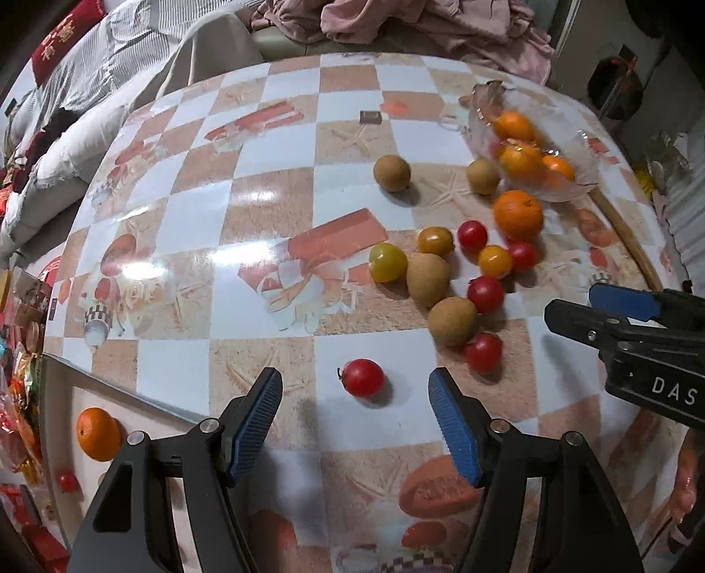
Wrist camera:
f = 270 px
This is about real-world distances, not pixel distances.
Question: Checking: how far is pixel [302, 338] from pixel [202, 377]?
Answer: 68 mm

Question: Is pixel [192, 422] more remote from the camera than pixel [538, 102]? Return a boolean.
Answer: False

Question: Determine the additional camera distance of pixel [329, 132] over pixel [302, 338].
Answer: 53 mm

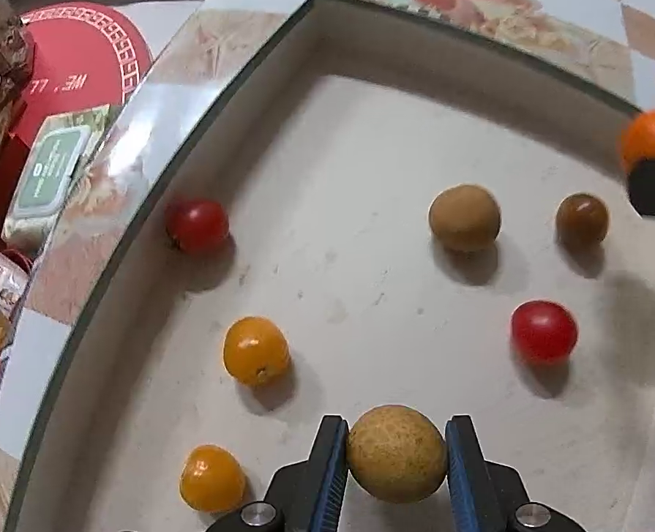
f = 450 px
Question: Checking: how far is pixel [558, 230] from pixel [648, 331]?
Answer: 59 mm

Question: Is pixel [648, 331] more remote from the camera than pixel [205, 478]? Return a boolean.
Answer: True

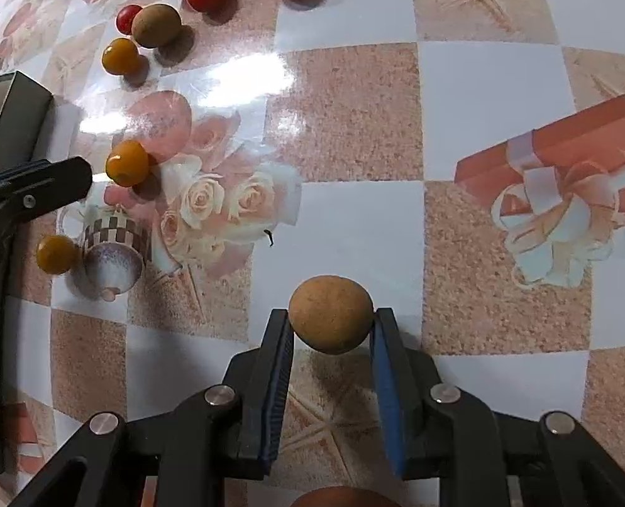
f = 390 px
Question: Checking: how far is pixel [362, 494] from pixel [215, 97]?
Answer: 184 mm

Question: Is pixel [215, 97] more remote from the camera than pixel [336, 279]? Return a boolean.
Answer: True

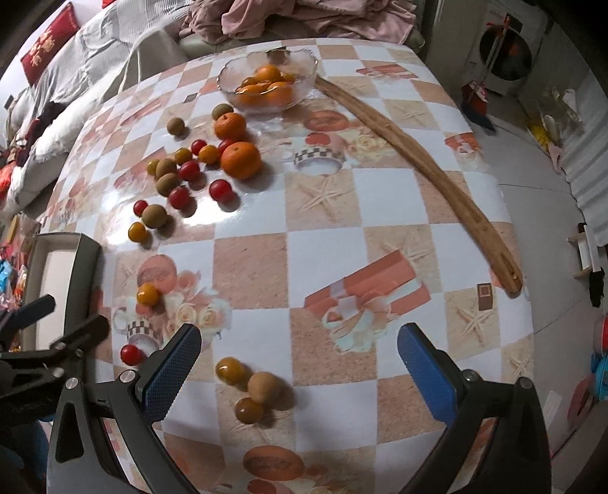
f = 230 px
Question: Checking: how far is pixel [134, 94] from pixel [397, 222]?
Answer: 570 mm

